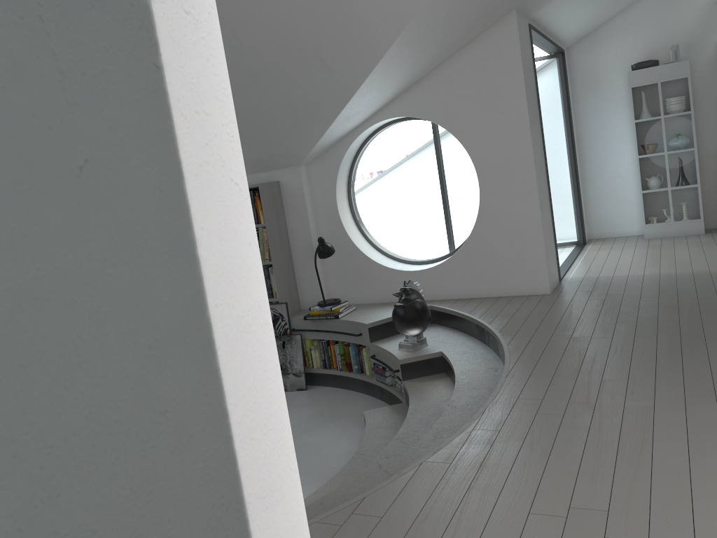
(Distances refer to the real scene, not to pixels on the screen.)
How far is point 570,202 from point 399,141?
40.0 ft

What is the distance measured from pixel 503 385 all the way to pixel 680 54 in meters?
5.74

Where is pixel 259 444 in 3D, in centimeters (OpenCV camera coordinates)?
(-17, 33, 106)

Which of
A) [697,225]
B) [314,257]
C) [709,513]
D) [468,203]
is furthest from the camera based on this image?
[468,203]

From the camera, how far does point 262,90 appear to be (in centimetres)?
512

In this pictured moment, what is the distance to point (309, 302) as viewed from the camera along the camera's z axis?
6.45 m

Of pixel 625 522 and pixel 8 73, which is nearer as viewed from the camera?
pixel 8 73

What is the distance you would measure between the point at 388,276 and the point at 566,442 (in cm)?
353

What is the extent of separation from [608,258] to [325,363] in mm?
3216

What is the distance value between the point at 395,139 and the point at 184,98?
3712 cm

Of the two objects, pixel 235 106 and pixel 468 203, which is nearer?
pixel 235 106

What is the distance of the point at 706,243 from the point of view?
21.8 feet

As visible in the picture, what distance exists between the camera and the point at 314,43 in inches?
178

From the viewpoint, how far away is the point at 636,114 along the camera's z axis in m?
27.3

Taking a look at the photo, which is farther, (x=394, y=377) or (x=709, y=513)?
(x=394, y=377)

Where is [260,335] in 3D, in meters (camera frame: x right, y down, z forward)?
(-0.17, 0.15, 1.09)

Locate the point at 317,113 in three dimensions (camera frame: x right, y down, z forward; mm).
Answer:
(-352, -1180, 5337)

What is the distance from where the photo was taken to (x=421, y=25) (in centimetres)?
441

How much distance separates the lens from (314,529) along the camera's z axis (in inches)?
92.2

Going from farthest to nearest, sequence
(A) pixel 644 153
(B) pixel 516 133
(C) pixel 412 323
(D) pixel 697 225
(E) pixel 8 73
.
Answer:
1. (A) pixel 644 153
2. (D) pixel 697 225
3. (B) pixel 516 133
4. (C) pixel 412 323
5. (E) pixel 8 73

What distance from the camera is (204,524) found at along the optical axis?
0.93m

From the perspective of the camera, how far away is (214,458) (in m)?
0.96

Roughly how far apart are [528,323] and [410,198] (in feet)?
71.5
